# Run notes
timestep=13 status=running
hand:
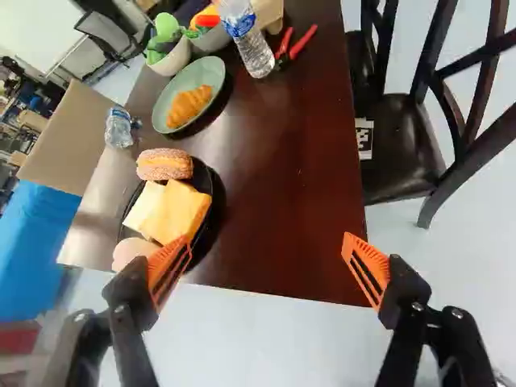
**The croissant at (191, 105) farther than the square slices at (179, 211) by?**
Approximately 134 mm

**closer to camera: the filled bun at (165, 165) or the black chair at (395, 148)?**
The filled bun

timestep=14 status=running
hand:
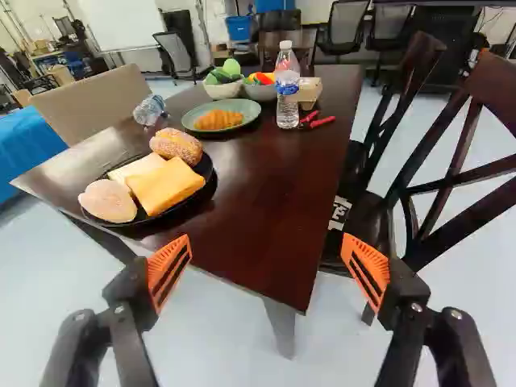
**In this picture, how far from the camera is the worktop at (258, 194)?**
Approximately 357 mm

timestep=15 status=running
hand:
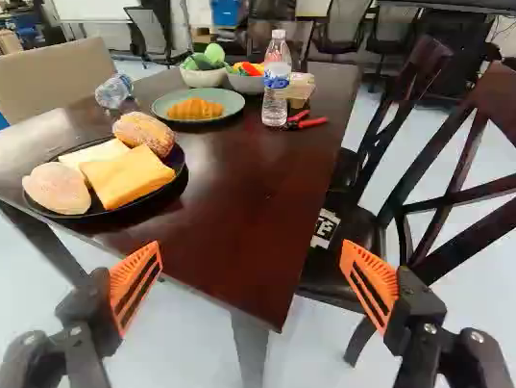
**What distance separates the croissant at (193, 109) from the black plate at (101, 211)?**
Approximately 347 mm

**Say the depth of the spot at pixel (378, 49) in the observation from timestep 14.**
Approximately 2610 mm

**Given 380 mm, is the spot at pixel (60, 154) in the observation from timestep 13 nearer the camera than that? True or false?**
False

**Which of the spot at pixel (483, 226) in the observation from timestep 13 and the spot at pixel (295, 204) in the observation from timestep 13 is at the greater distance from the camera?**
The spot at pixel (483, 226) in the observation from timestep 13

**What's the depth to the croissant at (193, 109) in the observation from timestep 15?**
Approximately 570 mm

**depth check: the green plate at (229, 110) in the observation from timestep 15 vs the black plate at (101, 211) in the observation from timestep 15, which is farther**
The green plate

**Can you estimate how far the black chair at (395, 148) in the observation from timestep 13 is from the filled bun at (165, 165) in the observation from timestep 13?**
Approximately 593 mm

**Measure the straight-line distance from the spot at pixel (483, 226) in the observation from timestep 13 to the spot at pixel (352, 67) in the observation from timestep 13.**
Approximately 789 mm

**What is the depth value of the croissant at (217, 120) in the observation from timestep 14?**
Approximately 550 mm

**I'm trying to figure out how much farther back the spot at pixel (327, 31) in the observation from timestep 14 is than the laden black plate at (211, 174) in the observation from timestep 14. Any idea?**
Approximately 2167 mm

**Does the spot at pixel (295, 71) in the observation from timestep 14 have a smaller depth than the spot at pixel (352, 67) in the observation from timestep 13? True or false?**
True

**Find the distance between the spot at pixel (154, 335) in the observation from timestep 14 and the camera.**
Approximately 786 mm

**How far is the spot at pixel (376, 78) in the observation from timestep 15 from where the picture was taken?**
Approximately 3196 mm

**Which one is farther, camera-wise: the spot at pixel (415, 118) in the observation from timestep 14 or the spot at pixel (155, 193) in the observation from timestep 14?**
The spot at pixel (415, 118) in the observation from timestep 14

